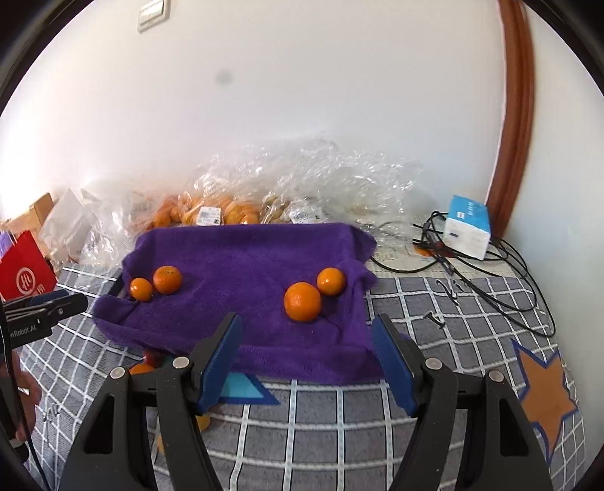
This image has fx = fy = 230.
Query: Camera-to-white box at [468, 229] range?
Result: About 321 millimeters.
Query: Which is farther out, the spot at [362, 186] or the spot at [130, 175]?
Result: The spot at [130, 175].
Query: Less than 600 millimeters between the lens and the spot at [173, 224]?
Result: Yep.
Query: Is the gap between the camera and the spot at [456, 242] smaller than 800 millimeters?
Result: Yep.
